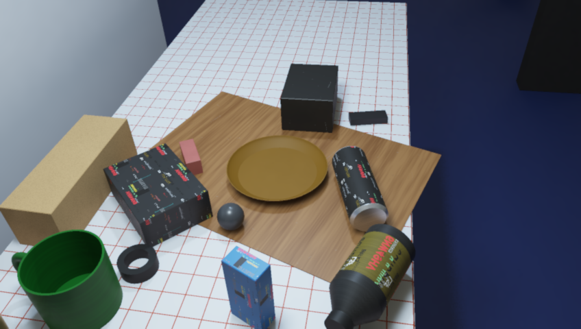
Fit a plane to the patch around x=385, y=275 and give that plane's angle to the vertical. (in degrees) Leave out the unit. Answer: 51
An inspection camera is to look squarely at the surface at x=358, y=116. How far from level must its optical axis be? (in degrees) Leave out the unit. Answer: 89
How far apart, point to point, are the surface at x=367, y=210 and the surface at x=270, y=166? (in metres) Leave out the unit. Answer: 0.200
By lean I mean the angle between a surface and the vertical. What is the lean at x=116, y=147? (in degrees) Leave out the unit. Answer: 0
